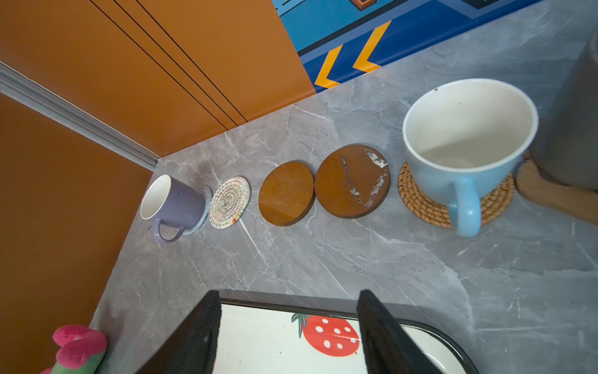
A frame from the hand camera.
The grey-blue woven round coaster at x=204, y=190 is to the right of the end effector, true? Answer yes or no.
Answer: No
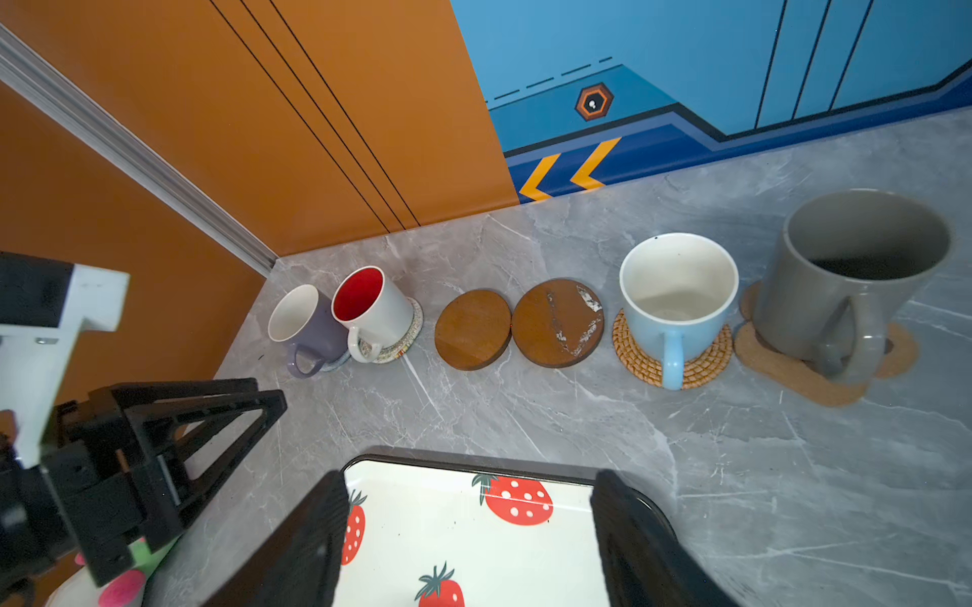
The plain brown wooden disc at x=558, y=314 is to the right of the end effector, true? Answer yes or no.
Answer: Yes
